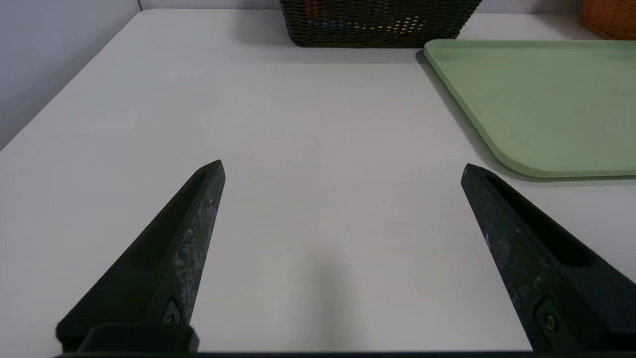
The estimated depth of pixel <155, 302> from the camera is 6.7 centimeters.
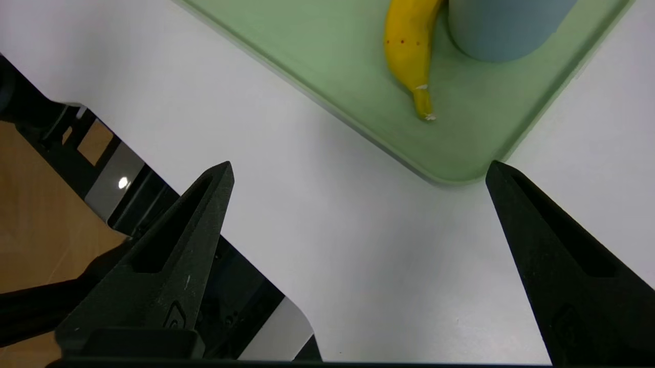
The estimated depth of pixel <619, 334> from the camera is 6.1 centimeters.
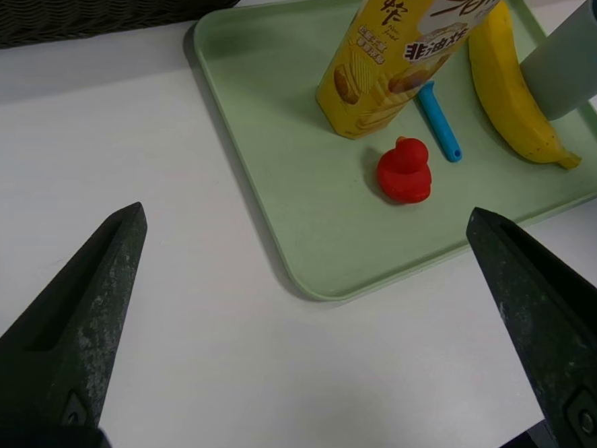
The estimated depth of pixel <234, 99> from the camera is 36.2 centimeters.
